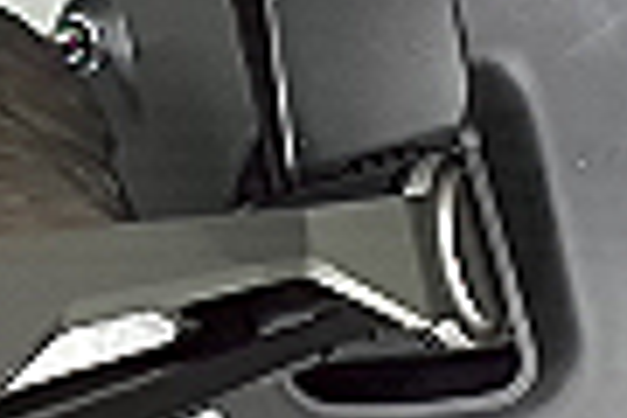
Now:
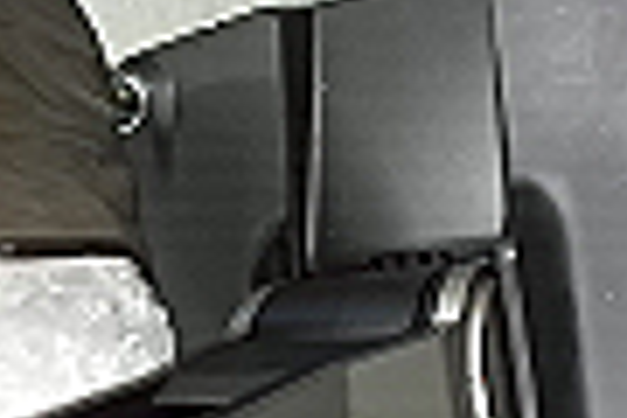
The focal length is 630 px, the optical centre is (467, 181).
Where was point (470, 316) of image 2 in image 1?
[439, 199]
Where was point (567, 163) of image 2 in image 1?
[523, 37]
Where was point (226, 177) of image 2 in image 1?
[195, 103]
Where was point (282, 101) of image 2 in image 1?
[234, 16]
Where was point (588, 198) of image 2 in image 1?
[548, 70]
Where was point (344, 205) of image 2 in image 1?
[316, 113]
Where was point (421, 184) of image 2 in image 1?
[387, 81]
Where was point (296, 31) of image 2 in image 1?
out of view
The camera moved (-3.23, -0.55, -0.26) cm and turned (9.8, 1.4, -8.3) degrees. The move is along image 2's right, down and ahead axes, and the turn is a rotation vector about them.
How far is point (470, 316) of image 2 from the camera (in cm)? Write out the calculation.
Match in image 1: (439, 199)
Lens distortion: small
Corrected for the turn = (439, 199) rotated by (-9.8, -1.4, 8.3) degrees = (413, 303)
Parallax in x = 413 - 470 = -57 px
Pixels from centre = 413 - 467 = -54 px
Depth = (focal length * move right - pixels from centre * move ahead) / parallax = (630 * (-3.23) - (-54) * (-0.26)) / (-57) = (-2034.9 - 14.04) / (-57) = -2048.94 / (-57) = 35.9 cm
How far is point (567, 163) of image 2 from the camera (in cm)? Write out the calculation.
Match in image 1: (523, 37)
Lens distortion: small
Corrected for the turn = (523, 37) rotated by (-9.8, -1.4, 8.3) degrees = (518, 155)
Parallax in x = 518 - 567 = -49 px
Pixels from centre = 518 - 467 = 51 px
Depth = (focal length * move right - pixels from centre * move ahead) / parallax = (630 * (-3.23) - 51 * (-0.26)) / (-49) = (-2034.9 - (-13.26)) / (-49) = -2021.64 / (-49) = 41.3 cm
